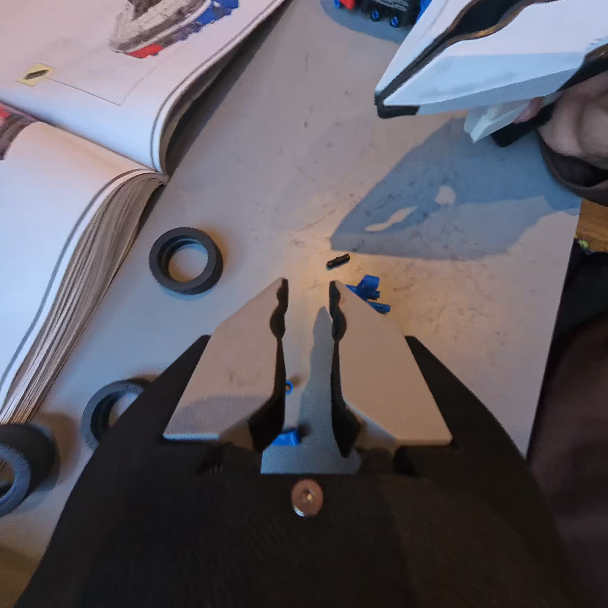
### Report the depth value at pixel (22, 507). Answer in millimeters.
Looks like 158 mm.

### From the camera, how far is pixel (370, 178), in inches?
It's roughly 7.8 in from the lens.

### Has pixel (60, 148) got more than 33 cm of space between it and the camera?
No

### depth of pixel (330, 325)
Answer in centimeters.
18.0 cm, roughly.

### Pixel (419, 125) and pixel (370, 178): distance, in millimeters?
Estimated: 59 mm.

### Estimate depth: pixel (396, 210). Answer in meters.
The camera is 0.195 m from pixel (396, 210).

